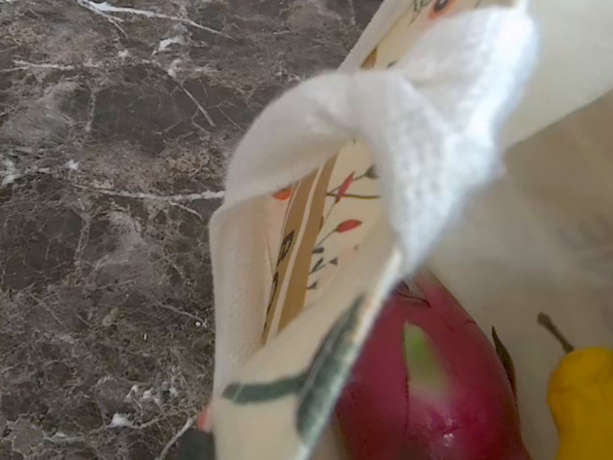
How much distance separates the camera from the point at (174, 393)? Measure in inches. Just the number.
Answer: 12.1
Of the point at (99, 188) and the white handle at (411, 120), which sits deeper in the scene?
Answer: point at (99, 188)
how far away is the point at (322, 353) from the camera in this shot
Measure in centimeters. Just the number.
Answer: 7.0
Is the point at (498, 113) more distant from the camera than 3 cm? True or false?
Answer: True.
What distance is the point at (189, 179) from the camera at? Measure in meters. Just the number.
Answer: 0.365
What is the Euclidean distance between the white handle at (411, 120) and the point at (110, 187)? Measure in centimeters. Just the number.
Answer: 31.7
